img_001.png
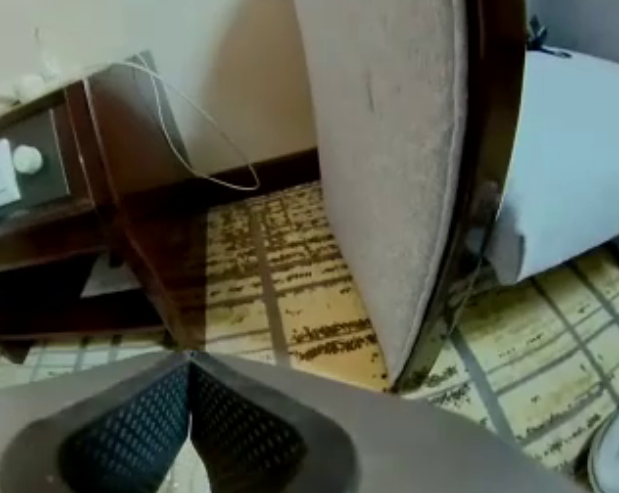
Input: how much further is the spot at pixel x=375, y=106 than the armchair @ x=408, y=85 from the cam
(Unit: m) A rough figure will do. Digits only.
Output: 0.08
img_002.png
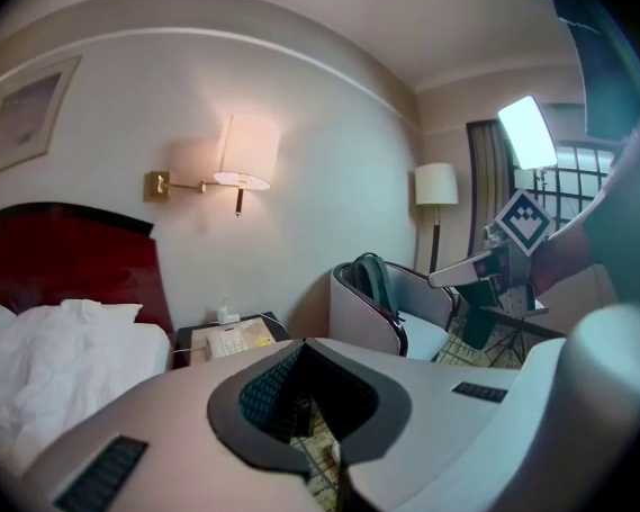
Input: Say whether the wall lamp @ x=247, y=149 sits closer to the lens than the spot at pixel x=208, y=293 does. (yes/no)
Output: yes
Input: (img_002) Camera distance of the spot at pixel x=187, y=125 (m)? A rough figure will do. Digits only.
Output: 0.52
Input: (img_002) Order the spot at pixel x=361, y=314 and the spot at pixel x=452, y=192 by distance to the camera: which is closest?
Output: spot at pixel x=361, y=314
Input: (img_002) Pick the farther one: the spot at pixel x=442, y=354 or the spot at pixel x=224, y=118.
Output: spot at pixel x=442, y=354
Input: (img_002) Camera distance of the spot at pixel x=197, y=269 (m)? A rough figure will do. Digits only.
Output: 0.69
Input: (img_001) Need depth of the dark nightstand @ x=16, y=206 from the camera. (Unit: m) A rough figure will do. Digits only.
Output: 0.26
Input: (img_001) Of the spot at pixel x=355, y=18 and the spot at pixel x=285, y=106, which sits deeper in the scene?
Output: spot at pixel x=285, y=106
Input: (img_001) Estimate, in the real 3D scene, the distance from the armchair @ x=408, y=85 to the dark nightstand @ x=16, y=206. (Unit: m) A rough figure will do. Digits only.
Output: 0.48
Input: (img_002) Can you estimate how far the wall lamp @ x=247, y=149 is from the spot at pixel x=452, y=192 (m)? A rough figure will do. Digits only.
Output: 1.73
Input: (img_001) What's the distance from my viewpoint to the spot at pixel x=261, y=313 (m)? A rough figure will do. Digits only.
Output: 0.61
